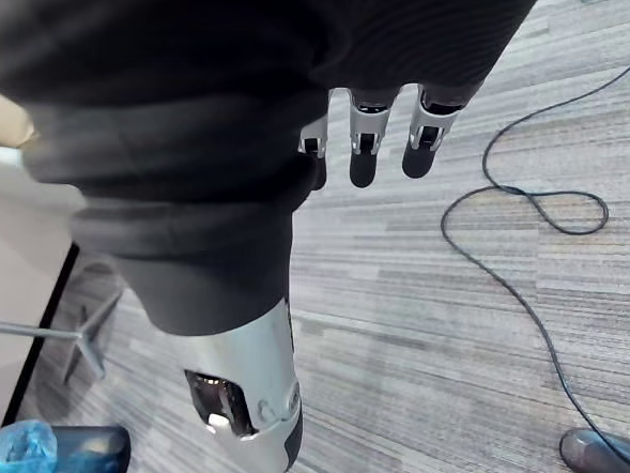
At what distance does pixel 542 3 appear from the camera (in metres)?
0.688

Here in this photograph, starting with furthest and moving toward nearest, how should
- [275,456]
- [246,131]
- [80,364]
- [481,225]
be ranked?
[80,364], [481,225], [275,456], [246,131]

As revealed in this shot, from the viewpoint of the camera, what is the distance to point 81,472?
34.28 inches

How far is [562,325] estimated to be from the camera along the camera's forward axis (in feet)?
1.622

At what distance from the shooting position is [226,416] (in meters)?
0.067

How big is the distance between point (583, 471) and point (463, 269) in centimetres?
32.6

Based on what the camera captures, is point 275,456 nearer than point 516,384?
Yes

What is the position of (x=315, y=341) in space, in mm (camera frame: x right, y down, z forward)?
(0, 237, 718)

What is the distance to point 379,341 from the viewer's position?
0.637m

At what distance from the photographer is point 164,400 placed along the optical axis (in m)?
0.945

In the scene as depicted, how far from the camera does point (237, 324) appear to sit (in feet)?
0.204

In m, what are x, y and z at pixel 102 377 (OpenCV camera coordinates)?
(-0.811, 0.537, 1.214)

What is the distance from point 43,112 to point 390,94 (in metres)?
0.106

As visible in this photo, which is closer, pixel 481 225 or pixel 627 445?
pixel 627 445

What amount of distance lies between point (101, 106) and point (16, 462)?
1.166 meters

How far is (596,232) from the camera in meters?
0.511

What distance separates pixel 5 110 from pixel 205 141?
6.032 ft

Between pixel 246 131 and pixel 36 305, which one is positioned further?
pixel 36 305

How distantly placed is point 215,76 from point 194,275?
3.1 centimetres

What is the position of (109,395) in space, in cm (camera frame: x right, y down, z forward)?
(-73.5, 57.0, 113.9)

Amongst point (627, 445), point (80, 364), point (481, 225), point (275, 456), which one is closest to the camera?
point (275, 456)

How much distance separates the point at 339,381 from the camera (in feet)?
2.144

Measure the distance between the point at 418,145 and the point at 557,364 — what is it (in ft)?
1.671
